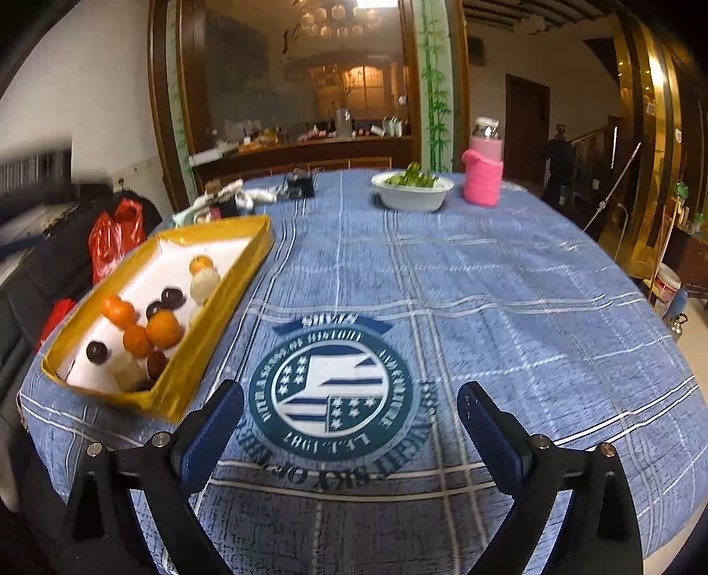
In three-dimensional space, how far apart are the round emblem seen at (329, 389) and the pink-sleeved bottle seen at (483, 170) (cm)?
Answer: ~48.4 centimetres
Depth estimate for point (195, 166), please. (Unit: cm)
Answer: ~119.0 centimetres
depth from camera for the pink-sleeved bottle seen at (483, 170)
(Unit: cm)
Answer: ~42.9 centimetres
